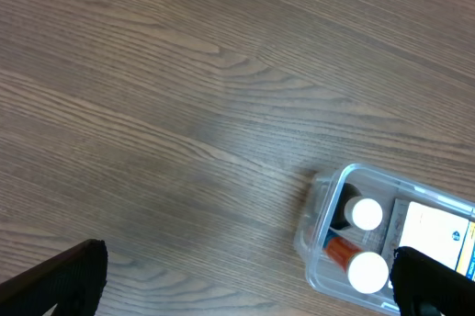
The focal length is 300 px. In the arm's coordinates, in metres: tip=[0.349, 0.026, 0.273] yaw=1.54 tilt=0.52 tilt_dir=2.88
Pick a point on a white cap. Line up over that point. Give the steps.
White cap: pixel (368, 271)
Where the gripper would land: (217, 189)
Gap right in the picture ≈ 0.122 m
Gap up in the picture ≈ -0.057 m
Picture right, in the arm's axes = (cos(yaw), sin(yaw)) = (cos(1.54), sin(1.54)) = (0.031, 1.000)
Picture up, in the arm's axes = (-sin(yaw), cos(yaw)) = (-1.000, 0.031)
Move = gap right * picture right + gap up * picture up = 0.122 * (0.031, 1.000) + (-0.057) * (-1.000, 0.031) = (0.061, 0.120) m
Goal = tip + move = (0.349, 0.026) + (0.061, 0.120) = (0.410, 0.146) m
Distance to move = sqrt(0.061^2 + 0.120^2) = 0.135 m
Lined up to begin with (within 0.02 m)? 0.135 >= 0.02, so no
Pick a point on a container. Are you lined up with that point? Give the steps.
Container: pixel (332, 284)
Where the gripper would land: (217, 189)
Gap right in the picture ≈ 0.126 m
Gap up in the picture ≈ -0.101 m
Picture right, in the arm's axes = (cos(yaw), sin(yaw)) = (cos(1.54), sin(1.54)) = (0.031, 1.000)
Picture up, in the arm's axes = (-sin(yaw), cos(yaw)) = (-1.000, 0.031)
Move = gap right * picture right + gap up * picture up = 0.126 * (0.031, 1.000) + (-0.101) * (-1.000, 0.031) = (0.105, 0.123) m
Goal = tip + move = (0.349, 0.026) + (0.105, 0.123) = (0.454, 0.149) m
Distance to move = sqrt(0.105^2 + 0.123^2) = 0.162 m
Lined up (within 0.02 m)? 0.162 >= 0.02, so no
